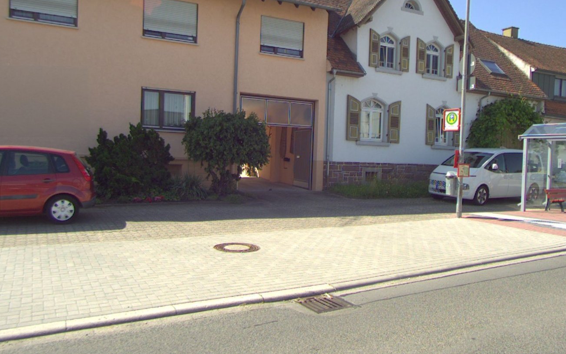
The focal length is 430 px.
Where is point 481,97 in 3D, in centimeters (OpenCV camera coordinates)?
(934, -360, 2009)

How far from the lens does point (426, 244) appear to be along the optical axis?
790cm

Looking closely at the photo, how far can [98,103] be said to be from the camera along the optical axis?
13.1m

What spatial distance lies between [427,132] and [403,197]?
4.36 metres

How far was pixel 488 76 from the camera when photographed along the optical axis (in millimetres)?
20627

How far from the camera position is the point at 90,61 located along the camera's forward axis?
12893 mm

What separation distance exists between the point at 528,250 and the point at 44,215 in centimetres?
900

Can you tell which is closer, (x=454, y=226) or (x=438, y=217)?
(x=454, y=226)

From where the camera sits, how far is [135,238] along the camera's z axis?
25.0 ft

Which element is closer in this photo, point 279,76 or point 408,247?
point 408,247

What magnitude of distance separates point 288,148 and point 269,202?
6612mm

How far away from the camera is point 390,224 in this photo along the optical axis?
9.89 m

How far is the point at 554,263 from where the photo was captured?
7096mm

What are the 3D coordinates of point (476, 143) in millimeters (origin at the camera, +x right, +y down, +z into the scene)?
(8656, -1429, 19104)

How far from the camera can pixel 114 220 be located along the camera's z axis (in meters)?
9.01

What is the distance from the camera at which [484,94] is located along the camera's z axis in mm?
20086

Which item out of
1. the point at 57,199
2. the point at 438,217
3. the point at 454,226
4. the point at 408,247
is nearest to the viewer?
the point at 408,247

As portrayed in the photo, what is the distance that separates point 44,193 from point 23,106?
241 inches

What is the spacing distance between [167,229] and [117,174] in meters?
4.15

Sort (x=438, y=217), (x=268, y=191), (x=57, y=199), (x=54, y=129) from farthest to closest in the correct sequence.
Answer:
(x=268, y=191)
(x=54, y=129)
(x=438, y=217)
(x=57, y=199)

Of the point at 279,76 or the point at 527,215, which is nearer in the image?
the point at 527,215

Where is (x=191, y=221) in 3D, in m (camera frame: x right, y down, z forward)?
(-2.04, 0.95, 9.46)

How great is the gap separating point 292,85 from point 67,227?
9.81m
